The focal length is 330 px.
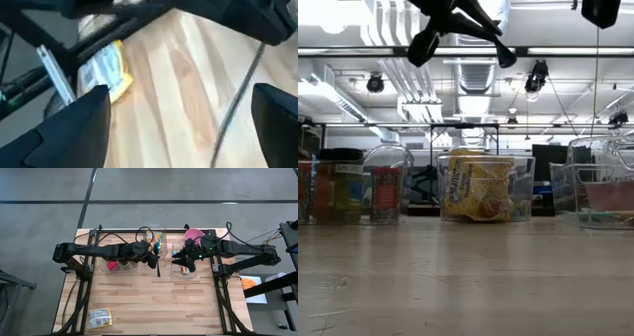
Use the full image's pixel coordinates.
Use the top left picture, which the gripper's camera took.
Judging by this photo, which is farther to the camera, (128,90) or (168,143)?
(128,90)

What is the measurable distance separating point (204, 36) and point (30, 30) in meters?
0.359

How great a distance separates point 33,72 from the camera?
0.883 m

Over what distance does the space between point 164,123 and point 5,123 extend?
2.338 meters

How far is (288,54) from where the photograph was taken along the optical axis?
45.1 cm

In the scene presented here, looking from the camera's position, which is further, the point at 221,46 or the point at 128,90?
the point at 128,90

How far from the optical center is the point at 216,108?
508 millimetres

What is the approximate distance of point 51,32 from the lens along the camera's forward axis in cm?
72.3

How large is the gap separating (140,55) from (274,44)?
0.508 meters

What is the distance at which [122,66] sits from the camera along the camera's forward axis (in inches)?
25.54

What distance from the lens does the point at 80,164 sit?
81 mm

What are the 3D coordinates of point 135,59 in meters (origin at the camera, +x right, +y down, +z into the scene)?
(-0.027, -0.050, 0.686)

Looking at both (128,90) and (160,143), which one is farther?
(128,90)

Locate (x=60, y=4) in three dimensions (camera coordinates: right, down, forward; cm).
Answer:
(-4.5, -4.1, 17.0)

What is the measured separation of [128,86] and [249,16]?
48.0 centimetres

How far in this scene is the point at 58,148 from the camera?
0.070 metres

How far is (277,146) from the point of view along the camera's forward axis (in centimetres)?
10.0
